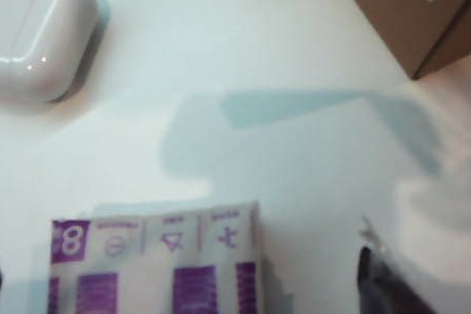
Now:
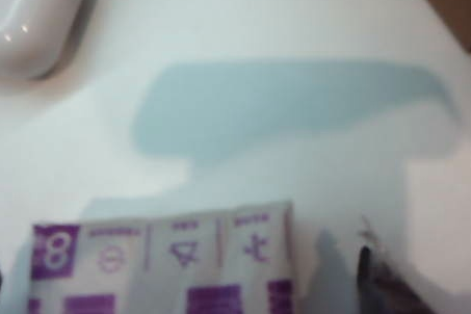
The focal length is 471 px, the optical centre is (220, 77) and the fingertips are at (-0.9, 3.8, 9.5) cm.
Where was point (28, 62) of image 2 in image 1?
[46, 88]
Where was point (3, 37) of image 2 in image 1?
[26, 67]
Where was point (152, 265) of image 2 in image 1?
[146, 250]
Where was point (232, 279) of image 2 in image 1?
[208, 261]
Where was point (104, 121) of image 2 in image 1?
[110, 138]
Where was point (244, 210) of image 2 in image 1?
[220, 208]
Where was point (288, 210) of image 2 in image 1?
[255, 208]
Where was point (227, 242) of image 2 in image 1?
[206, 233]
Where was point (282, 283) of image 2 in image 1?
[247, 264]
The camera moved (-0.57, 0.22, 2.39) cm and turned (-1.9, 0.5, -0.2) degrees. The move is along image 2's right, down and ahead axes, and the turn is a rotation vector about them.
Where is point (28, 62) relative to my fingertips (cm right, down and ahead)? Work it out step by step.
In image 1: (46, 88)
Lens distortion: small
With the camera's turn undone = (46, 88) rotated by (1.9, -0.5, 0.2) degrees = (41, 72)
Parallax in x = 41 - 28 = 13 px
Pixels from centre = 41 - 220 = -179 px
Depth = (focal length * move right - pixels from centre * move ahead) / parallax = (471 * (-0.57) - (-179) * 2.39) / 13 = (-268.47 - (-427.81)) / 13 = 159.34 / 13 = 12.3 cm
Right of the camera = (x - centre x) * depth / focal length = (28 - 220) * 12.3 / 471 = -5.0 cm
Down from the camera = (y - centre y) * depth / focal length = (62 - 77) * 12.3 / 471 = -0.4 cm
From the fingertips = (right, down, depth) - fingertips = (-5.0, -0.4, 12.3) - (-0.9, 3.8, 9.5) = (-4.1, -4.2, 2.8) cm
Would the fingertips close on that exact spot? no
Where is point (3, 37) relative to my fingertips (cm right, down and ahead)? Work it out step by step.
In image 1: (26, 67)
Lens distortion: small
With the camera's turn undone = (26, 67) rotated by (1.9, -0.5, 0.2) degrees = (21, 51)
Parallax in x = 21 - 3 = 18 px
Pixels from centre = 21 - 220 = -199 px
Depth = (focal length * move right - pixels from centre * move ahead) / parallax = (471 * (-0.57) - (-199) * 2.39) / 18 = (-268.47 - (-475.61)) / 18 = 207.14 / 18 = 11.5 cm
Right of the camera = (x - centre x) * depth / focal length = (3 - 220) * 11.5 / 471 = -5.3 cm
Down from the camera = (y - centre y) * depth / focal length = (37 - 77) * 11.5 / 471 = -1.0 cm
From the fingertips = (right, down, depth) - fingertips = (-5.3, -1.0, 11.5) - (-0.9, 3.8, 9.5) = (-4.4, -4.8, 2.0) cm
Would the fingertips close on that exact spot? no
